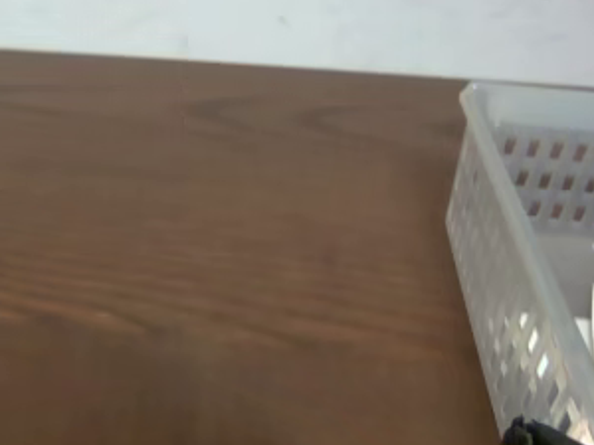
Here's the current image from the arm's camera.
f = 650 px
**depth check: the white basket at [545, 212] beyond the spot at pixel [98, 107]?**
No

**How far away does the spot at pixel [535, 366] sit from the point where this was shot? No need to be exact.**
Roughly 26 cm

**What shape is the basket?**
It looks like a rectangular box with an open top.

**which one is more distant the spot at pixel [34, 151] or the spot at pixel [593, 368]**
The spot at pixel [34, 151]

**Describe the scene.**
A white plastic basket with perforated sides sits at the right on a brown wood-grain surface. The rest of the surface is mostly empty, and a pale area runs along the top. A small dark object shows at the bottom right edge.

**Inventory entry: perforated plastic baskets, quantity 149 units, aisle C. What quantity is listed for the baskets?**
The listed quantity is 149 units.

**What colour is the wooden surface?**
Dark brown

